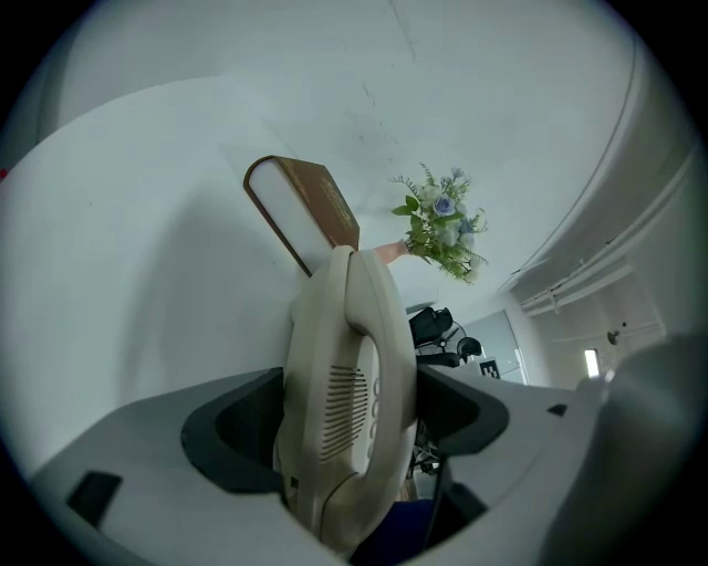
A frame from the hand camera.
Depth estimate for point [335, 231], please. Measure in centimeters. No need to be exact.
19 cm
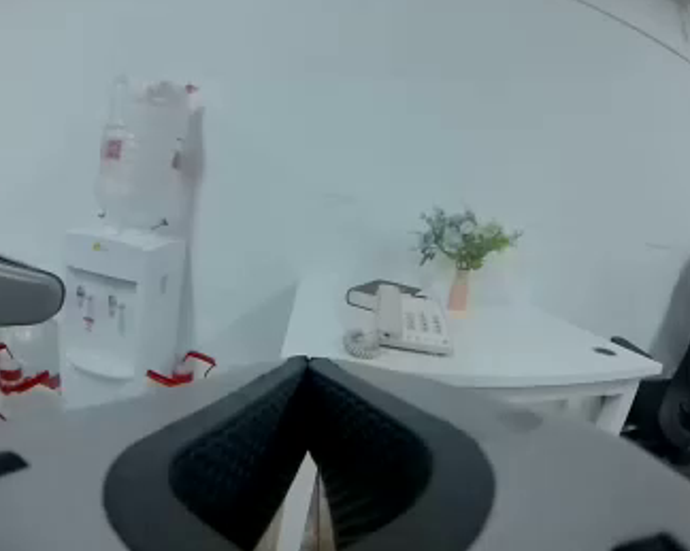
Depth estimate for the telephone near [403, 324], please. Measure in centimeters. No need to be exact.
65 cm
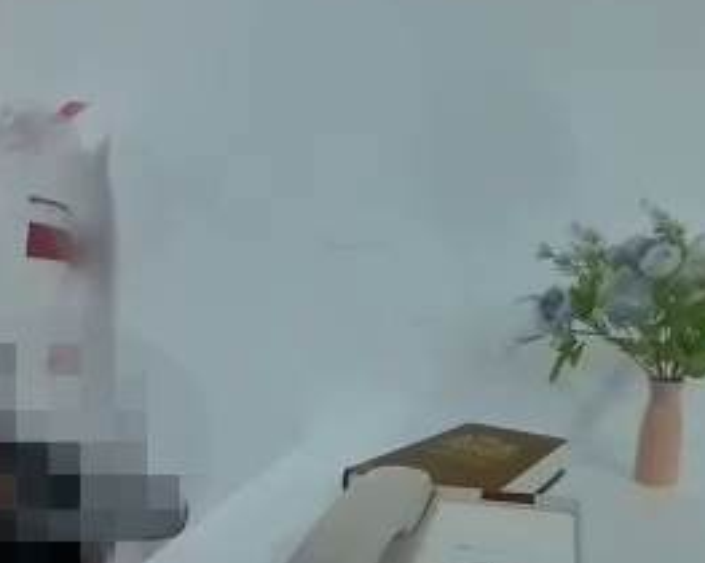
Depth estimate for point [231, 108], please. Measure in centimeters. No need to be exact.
74 cm
